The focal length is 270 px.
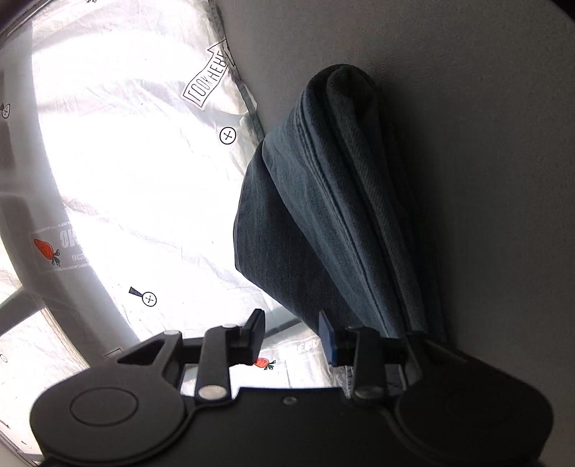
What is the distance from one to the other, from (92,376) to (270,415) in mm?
49

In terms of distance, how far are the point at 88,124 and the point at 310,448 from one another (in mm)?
510

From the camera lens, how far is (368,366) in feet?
0.223

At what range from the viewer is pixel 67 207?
1.164 ft

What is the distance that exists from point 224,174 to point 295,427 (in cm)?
42.5

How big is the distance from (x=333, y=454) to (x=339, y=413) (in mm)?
12

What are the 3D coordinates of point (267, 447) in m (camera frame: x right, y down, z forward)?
(-0.005, 0.038, 0.040)

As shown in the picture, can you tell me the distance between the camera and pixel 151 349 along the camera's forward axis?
7.8cm

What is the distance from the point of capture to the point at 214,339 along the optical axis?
0.279 feet

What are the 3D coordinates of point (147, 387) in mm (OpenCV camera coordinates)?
(-36, 34, 52)

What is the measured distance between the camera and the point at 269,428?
1.77 inches

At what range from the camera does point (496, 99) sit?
0.228 feet

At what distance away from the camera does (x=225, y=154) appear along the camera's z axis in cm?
41.1

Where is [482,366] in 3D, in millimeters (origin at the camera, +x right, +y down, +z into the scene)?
(54, 33, 55)

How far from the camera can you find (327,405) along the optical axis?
52 millimetres

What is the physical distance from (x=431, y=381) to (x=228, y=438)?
0.050 metres

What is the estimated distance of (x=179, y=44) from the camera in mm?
317

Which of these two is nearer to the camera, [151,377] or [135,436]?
[135,436]
